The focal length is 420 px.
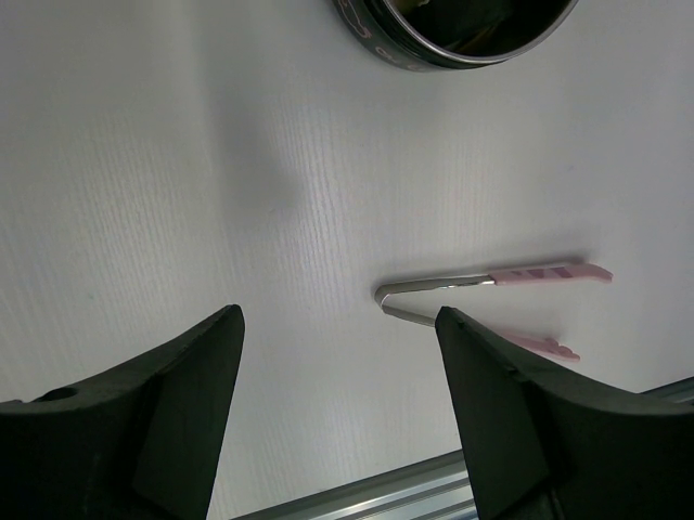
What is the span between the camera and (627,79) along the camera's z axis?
28.7 cm

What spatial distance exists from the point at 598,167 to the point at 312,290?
0.736 feet

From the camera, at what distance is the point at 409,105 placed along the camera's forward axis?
251 millimetres

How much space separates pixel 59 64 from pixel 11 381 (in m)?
0.176

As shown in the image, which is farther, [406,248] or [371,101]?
[406,248]

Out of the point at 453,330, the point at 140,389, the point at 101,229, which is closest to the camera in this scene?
the point at 140,389

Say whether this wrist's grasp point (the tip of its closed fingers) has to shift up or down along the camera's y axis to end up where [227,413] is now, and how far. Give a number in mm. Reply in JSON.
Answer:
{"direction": "down", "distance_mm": 26}

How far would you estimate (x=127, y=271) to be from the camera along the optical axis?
237 mm

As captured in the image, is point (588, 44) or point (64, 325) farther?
point (588, 44)

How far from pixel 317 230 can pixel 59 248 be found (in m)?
0.141

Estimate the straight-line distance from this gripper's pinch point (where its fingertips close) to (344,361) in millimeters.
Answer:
156

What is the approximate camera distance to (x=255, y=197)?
0.244m

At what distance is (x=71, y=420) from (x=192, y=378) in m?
0.044

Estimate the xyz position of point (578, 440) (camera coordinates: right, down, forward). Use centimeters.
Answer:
(3.4, 2.6, 6.2)

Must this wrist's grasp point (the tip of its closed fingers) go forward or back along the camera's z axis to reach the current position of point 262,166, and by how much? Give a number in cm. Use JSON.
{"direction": "forward", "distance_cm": 9.0}

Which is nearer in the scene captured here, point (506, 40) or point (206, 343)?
point (206, 343)

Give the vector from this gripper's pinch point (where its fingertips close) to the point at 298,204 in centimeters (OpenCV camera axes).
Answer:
(-2.8, -5.5, 10.3)

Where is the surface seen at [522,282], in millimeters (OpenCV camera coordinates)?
(125, 13, 303)

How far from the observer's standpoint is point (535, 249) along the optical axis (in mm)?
312

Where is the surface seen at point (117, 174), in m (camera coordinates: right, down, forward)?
(-0.121, -0.047, 0.220)

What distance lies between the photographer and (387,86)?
0.244 m

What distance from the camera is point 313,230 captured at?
0.853 ft

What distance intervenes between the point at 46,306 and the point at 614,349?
432 mm

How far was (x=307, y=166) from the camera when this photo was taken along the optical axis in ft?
0.808

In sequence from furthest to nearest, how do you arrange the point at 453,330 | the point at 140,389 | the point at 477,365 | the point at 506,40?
the point at 506,40, the point at 453,330, the point at 477,365, the point at 140,389

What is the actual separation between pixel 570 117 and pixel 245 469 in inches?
13.26

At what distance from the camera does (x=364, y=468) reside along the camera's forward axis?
337mm
